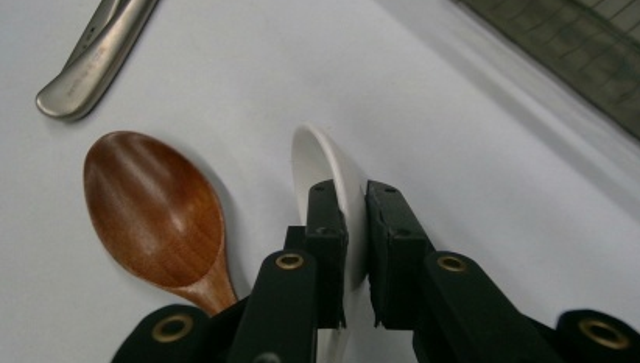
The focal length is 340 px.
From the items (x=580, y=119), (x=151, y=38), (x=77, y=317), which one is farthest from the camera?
(x=151, y=38)

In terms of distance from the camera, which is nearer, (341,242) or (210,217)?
(341,242)

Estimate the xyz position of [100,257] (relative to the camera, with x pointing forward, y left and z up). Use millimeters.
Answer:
(126, 83, -29)

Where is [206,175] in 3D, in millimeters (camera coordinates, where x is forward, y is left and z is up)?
(138, 47, 3)

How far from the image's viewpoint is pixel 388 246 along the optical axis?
0.072m

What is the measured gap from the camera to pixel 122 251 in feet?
0.380

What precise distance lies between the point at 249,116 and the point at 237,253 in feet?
0.198

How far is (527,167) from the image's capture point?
0.450 feet

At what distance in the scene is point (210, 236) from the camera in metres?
0.119

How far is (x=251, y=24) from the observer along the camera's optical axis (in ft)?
0.560

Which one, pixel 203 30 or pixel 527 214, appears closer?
pixel 527 214

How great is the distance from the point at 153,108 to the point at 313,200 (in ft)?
0.340

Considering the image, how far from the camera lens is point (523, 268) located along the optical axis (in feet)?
0.400

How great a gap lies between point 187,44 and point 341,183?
0.404 feet

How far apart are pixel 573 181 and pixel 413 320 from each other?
106 mm

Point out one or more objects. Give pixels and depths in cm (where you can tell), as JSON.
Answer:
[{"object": "brown wooden spoon", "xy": [150, 207], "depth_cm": 11.9}, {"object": "white ceramic spoon", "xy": [320, 161]}]

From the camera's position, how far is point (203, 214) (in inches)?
4.77

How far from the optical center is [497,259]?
12.3 cm
